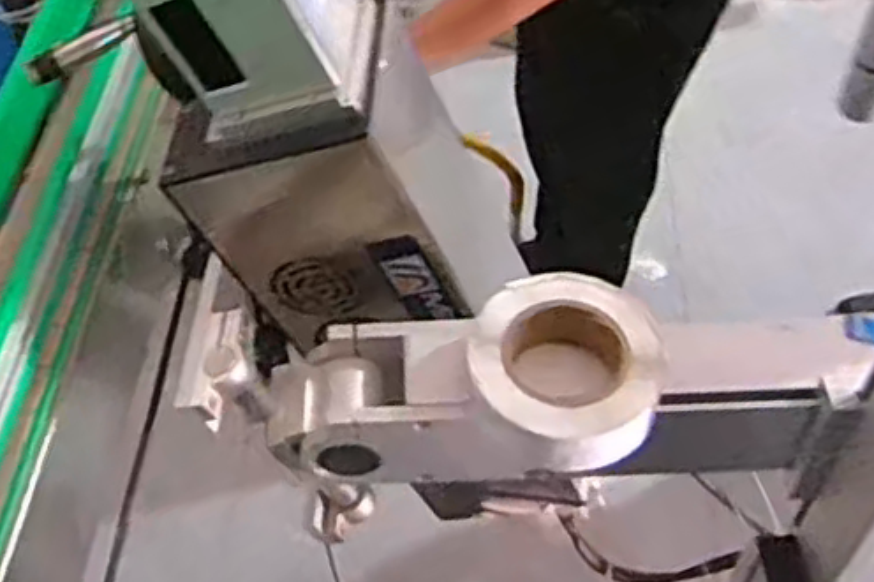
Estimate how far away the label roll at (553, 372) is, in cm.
69.0
